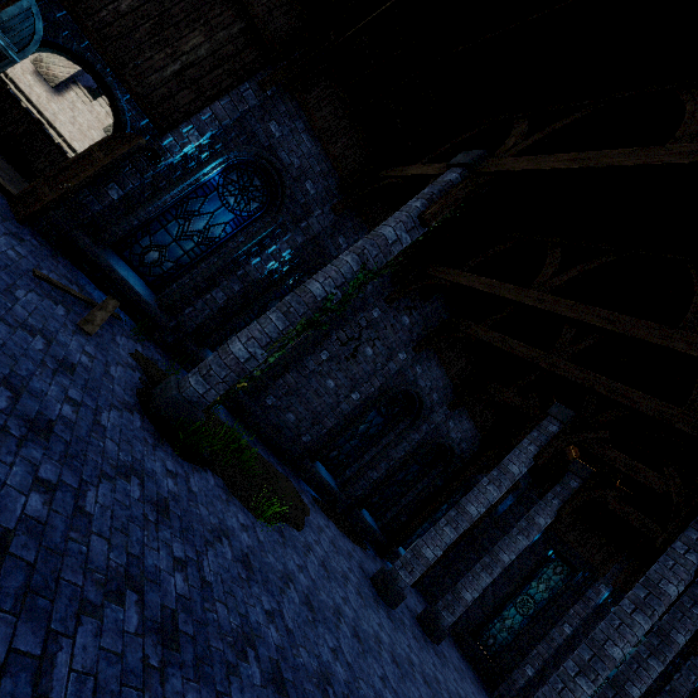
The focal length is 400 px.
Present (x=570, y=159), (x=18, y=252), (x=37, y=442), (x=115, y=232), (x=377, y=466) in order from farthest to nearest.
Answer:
(x=377, y=466) > (x=115, y=232) > (x=18, y=252) > (x=570, y=159) > (x=37, y=442)

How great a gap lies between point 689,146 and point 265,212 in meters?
8.11

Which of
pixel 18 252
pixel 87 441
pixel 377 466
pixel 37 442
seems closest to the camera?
pixel 37 442

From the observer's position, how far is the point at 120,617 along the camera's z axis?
117 inches

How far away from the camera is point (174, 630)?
334 cm

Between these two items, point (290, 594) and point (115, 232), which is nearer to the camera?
point (290, 594)

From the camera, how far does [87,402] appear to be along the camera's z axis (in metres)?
4.82

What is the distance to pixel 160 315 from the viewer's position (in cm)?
901

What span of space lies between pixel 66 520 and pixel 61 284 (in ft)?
15.5

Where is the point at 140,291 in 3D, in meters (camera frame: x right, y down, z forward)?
(-4.44, -1.23, 8.75)

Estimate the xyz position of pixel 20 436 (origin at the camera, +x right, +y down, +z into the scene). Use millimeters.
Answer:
(-2733, 728, 3456)

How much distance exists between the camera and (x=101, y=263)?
8.21 metres

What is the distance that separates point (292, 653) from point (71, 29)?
1041 centimetres

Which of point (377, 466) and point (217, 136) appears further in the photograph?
point (377, 466)

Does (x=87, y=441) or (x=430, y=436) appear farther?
(x=430, y=436)

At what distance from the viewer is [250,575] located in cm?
517

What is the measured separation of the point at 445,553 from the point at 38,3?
19.7 meters

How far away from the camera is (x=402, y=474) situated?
597 inches

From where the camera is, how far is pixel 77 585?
2.87 meters

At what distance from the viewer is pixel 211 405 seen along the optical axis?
6560 mm

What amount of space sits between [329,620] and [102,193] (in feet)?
28.9

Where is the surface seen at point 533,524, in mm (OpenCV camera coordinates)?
(5868, 5555, 12634)

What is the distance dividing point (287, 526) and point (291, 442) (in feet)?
13.6
